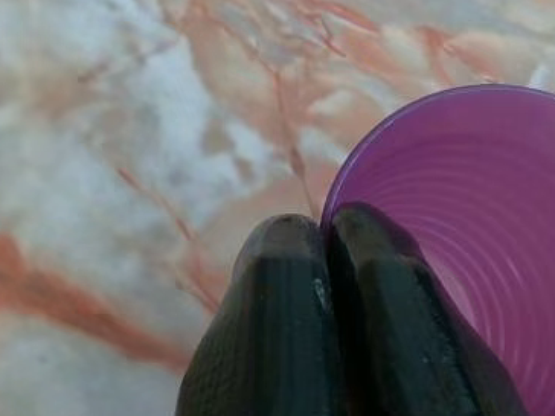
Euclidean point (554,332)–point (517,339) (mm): 11
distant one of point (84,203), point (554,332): point (84,203)
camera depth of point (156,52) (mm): 237
